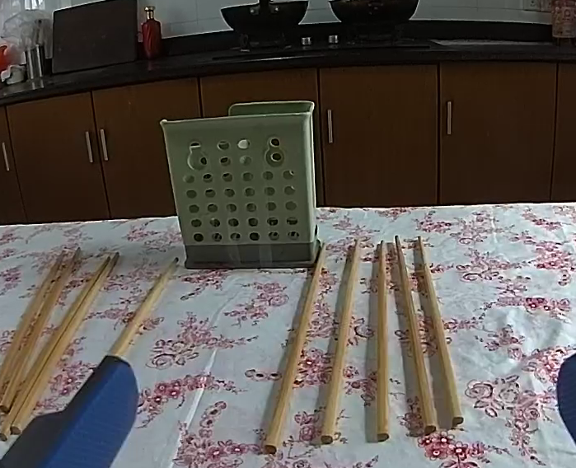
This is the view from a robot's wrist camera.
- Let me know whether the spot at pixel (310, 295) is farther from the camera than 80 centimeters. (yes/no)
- no
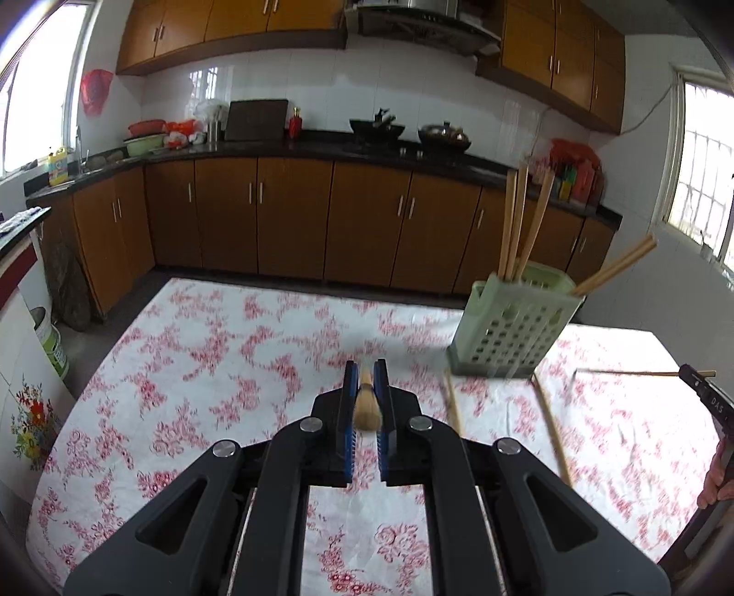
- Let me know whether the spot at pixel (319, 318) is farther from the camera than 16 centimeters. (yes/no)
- yes
